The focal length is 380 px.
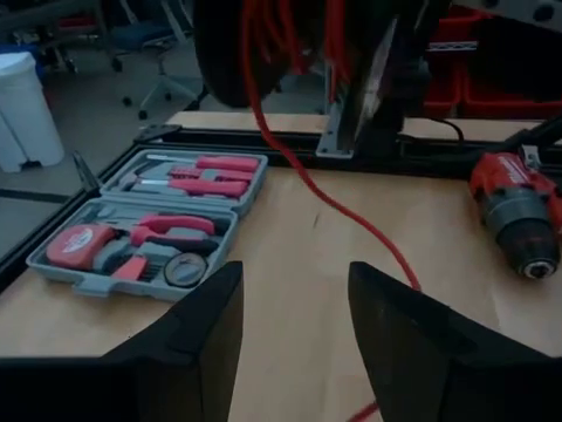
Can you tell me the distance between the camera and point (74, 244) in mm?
393

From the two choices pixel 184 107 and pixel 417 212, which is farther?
pixel 184 107

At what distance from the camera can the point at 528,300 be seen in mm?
336

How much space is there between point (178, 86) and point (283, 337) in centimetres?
291.6

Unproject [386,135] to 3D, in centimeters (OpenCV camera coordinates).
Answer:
(13.6, -9.7, 49.5)

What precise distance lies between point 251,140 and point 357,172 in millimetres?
174

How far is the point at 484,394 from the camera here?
0.052 metres

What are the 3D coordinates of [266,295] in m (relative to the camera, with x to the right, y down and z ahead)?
(-0.014, 0.080, 0.359)

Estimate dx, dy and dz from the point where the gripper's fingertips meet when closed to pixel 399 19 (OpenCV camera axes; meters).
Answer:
(0.040, -0.093, 0.036)

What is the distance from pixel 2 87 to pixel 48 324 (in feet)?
7.158

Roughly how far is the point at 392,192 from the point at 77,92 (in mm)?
3650

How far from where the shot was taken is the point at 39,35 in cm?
338.9

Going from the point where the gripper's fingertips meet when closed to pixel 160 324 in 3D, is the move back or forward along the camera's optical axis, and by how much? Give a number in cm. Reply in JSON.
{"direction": "back", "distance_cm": 4.2}

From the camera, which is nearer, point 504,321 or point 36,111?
point 504,321

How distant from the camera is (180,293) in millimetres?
339

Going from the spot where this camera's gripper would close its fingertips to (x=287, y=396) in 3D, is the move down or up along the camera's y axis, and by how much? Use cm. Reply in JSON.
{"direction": "down", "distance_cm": 11.8}

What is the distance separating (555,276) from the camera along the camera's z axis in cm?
35.7

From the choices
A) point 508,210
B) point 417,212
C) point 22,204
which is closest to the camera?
point 508,210

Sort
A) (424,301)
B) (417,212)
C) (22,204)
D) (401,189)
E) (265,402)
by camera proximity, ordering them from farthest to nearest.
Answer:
(22,204) > (401,189) > (417,212) > (265,402) > (424,301)

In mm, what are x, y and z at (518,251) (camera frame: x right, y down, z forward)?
(212, 36, 347)

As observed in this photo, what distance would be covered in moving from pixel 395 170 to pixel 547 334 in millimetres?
257

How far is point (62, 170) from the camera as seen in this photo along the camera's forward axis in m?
2.218

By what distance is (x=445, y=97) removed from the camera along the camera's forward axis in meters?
1.713

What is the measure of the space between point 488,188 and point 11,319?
0.495 m

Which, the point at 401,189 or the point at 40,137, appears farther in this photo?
the point at 40,137

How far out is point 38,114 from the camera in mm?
2129

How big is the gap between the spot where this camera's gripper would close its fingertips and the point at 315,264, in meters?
0.282
